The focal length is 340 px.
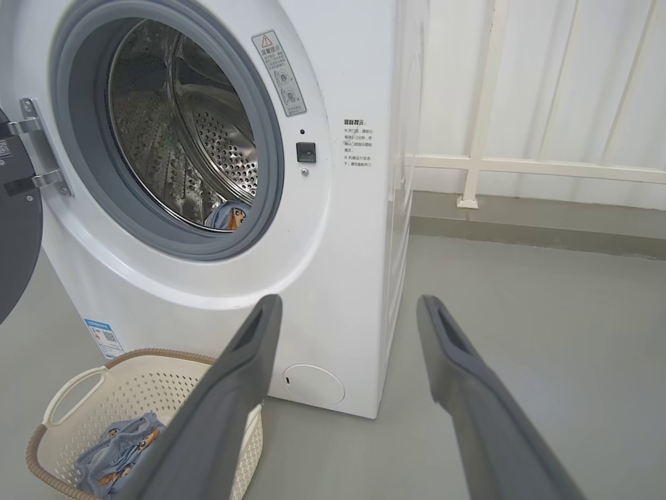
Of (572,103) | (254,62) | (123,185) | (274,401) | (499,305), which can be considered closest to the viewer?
(254,62)

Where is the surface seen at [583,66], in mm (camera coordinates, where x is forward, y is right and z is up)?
(925, 697, 512)

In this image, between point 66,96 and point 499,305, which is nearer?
point 66,96

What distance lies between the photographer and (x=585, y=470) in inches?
19.17

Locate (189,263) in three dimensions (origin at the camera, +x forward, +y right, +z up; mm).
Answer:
(508, -213, -20)

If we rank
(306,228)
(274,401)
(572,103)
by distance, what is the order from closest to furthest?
1. (306,228)
2. (274,401)
3. (572,103)

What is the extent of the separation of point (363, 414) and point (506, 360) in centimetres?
33.0

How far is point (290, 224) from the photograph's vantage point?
422 millimetres

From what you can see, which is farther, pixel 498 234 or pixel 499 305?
pixel 498 234

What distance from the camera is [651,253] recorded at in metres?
0.984

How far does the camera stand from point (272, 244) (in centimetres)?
44.6

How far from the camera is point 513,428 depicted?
0.198 feet

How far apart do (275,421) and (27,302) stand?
80.0cm

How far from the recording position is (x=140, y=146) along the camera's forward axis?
0.638 meters

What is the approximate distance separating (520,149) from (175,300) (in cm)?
107.9

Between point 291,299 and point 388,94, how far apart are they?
27.8 centimetres

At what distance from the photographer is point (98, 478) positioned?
45.0 centimetres

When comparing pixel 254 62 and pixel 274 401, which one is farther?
pixel 274 401

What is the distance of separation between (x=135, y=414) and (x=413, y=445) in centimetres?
46.1

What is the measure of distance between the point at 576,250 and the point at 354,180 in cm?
101.0

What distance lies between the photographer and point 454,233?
44.37 inches

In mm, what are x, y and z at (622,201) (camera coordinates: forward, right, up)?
(1138, 988, 167)

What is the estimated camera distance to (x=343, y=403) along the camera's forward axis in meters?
0.548
